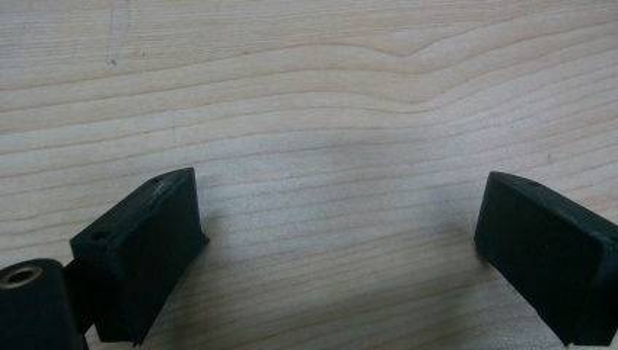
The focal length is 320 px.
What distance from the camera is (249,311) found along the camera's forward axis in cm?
9.1

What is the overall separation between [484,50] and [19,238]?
7.32 inches

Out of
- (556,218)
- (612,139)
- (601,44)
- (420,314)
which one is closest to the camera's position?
(556,218)

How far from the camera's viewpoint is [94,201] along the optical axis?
105mm

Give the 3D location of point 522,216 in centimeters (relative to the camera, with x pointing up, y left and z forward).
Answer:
(-0.9, -4.7, 6.9)

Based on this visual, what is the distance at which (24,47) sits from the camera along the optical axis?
0.136m

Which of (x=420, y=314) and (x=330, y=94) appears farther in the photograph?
(x=330, y=94)

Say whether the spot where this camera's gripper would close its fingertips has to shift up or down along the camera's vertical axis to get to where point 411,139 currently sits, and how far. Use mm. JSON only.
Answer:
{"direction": "up", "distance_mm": 21}

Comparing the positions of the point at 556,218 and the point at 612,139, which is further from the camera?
the point at 612,139

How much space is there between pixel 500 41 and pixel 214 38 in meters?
0.125

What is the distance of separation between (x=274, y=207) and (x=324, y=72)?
6.1 centimetres

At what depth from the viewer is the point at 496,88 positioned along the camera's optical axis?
126 millimetres

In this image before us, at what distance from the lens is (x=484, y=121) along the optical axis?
0.119m

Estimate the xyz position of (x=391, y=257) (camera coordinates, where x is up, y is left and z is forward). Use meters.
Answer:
(-0.025, -0.025, 0.097)

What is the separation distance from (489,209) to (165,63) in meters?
0.130

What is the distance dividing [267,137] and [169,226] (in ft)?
0.172

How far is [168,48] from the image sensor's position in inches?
5.32

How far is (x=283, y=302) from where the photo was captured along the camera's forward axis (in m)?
0.092

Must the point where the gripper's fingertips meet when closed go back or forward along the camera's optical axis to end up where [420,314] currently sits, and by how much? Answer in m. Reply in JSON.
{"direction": "back", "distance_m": 0.023}

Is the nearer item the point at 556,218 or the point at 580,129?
the point at 556,218

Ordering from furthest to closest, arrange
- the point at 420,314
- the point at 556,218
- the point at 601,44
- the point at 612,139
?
the point at 601,44 → the point at 612,139 → the point at 420,314 → the point at 556,218

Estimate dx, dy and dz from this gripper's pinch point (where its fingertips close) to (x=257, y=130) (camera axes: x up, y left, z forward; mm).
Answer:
(24, 29, 4)

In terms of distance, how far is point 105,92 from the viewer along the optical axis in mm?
125

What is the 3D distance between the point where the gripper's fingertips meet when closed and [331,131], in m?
0.024

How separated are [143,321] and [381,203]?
0.073m

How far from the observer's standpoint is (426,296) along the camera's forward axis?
0.092 meters

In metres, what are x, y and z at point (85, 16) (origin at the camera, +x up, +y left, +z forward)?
(0.073, 0.103, 0.144)
